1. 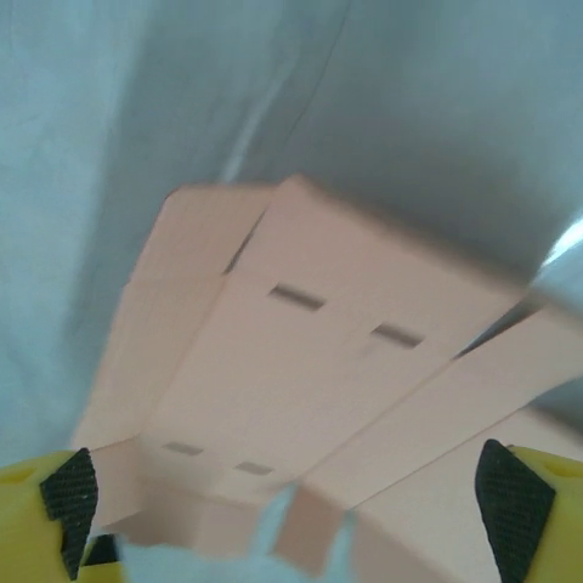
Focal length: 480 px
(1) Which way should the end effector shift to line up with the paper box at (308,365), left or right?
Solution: right
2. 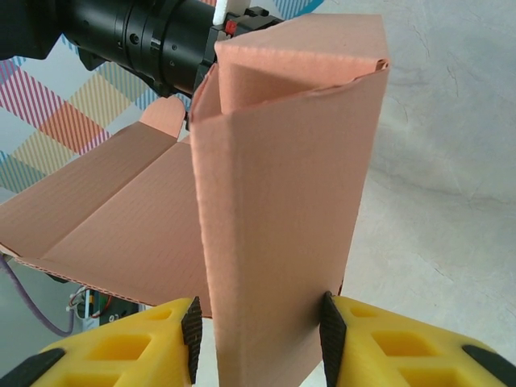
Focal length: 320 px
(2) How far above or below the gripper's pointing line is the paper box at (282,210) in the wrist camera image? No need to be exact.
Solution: up: 4 centimetres
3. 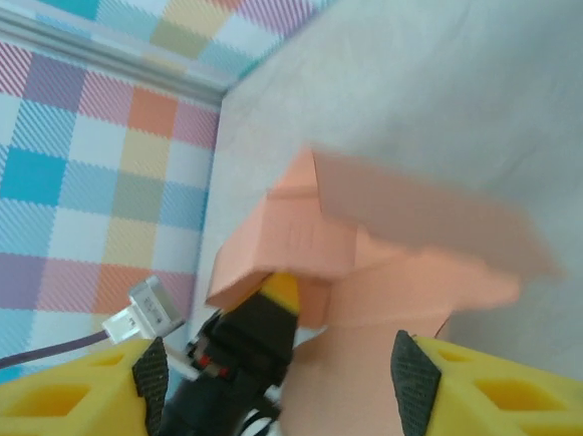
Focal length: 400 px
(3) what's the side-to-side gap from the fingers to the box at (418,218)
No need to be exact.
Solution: right: 5 centimetres
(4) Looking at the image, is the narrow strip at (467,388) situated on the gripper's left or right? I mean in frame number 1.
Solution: right
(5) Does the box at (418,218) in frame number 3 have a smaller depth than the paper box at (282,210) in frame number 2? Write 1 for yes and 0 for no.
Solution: 0
